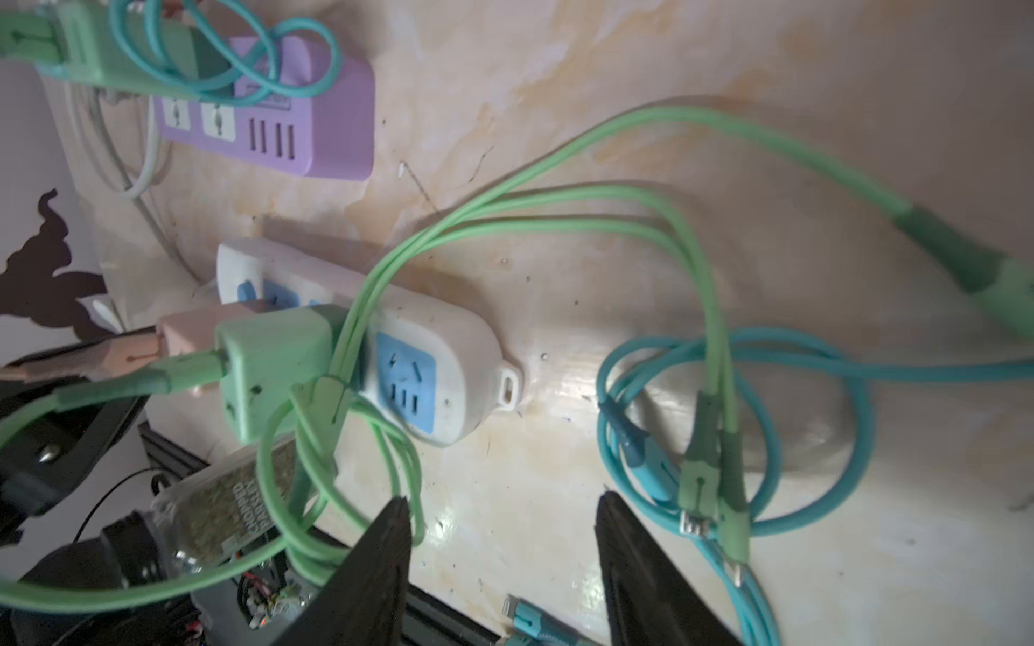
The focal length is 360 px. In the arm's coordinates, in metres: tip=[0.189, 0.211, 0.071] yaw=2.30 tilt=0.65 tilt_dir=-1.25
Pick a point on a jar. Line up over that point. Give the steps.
Jar: pixel (234, 498)
Spot straight below the gripper: (585, 413)
Offset right in the image ≈ -0.180 m
Offset up in the image ≈ -0.075 m
Image right, in the arm's axes = (cos(yaw), sin(yaw)) = (cos(2.30), sin(2.30)) = (-0.666, 0.746)
Image up, in the arm's axes = (-sin(yaw), cos(yaw)) = (-0.746, -0.666)
Move = offset right × image right + offset up × image up = -0.180 × (-0.666, 0.746) + (-0.075) × (-0.746, -0.666) = (0.176, -0.084) m
Goal = tip + move = (0.189, 0.211) + (0.176, -0.084) = (0.365, 0.127) m
Distance to move = √(0.176² + (-0.084)²) = 0.195 m
Lined up to begin with (within 0.02 m)? 0.195 ≥ 0.02, so no
